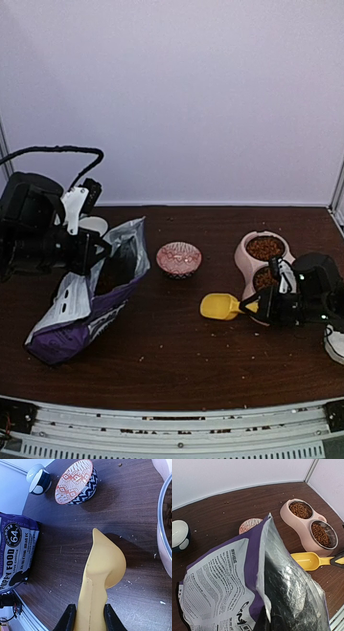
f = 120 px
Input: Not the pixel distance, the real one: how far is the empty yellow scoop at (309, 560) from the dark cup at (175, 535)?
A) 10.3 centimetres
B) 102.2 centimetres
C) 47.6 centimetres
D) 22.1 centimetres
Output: C
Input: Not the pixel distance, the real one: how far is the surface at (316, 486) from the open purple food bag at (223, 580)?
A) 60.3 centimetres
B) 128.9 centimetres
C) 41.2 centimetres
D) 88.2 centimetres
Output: D
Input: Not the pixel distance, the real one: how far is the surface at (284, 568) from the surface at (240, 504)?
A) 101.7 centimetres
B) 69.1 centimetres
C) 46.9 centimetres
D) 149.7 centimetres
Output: C
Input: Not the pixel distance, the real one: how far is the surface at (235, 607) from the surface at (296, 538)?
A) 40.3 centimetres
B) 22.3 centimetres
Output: A
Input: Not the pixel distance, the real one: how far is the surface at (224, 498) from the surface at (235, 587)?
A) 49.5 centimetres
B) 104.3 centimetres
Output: A
